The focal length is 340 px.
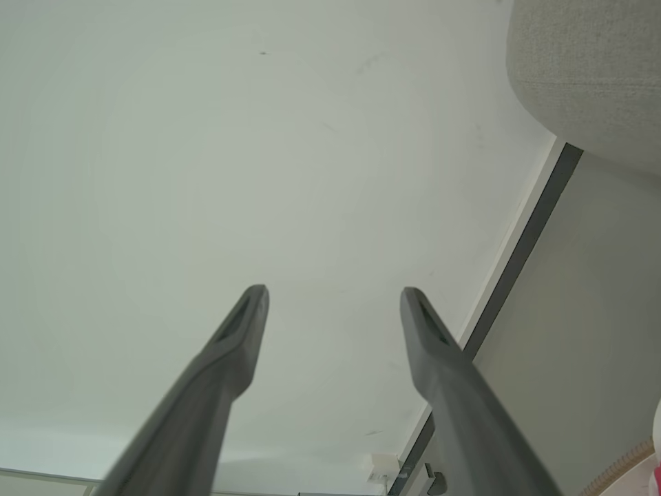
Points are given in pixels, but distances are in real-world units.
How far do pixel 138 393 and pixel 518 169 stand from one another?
1024 mm

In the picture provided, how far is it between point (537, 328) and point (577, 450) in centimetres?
22.8

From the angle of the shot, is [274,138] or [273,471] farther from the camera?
[273,471]

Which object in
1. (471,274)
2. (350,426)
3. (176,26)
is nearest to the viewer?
(176,26)

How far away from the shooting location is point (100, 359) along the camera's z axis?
0.79m

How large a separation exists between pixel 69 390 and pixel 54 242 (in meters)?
0.43

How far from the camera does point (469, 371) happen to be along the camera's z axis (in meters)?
0.08

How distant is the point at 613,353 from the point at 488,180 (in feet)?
1.18

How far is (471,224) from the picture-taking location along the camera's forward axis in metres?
0.69

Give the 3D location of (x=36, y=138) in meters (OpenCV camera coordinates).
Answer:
(-0.494, -0.185, 0.574)

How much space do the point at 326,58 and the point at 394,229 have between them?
320 millimetres

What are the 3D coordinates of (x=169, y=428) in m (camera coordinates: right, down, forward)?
(-0.031, 0.034, 0.061)

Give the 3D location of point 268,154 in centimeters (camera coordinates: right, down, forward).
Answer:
(-10.9, -16.4, 61.1)

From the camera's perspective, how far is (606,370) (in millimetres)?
498

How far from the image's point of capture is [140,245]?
0.67 m

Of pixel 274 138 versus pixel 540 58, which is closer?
pixel 540 58

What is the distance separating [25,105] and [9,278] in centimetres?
36.0

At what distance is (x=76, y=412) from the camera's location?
2.834ft

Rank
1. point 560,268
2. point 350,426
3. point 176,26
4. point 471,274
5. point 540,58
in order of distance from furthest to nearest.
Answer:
point 350,426 → point 471,274 → point 560,268 → point 176,26 → point 540,58

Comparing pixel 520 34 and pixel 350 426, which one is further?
pixel 350 426

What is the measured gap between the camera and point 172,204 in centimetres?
64.0

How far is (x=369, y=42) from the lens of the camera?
54.4 cm

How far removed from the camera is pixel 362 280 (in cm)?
73.0
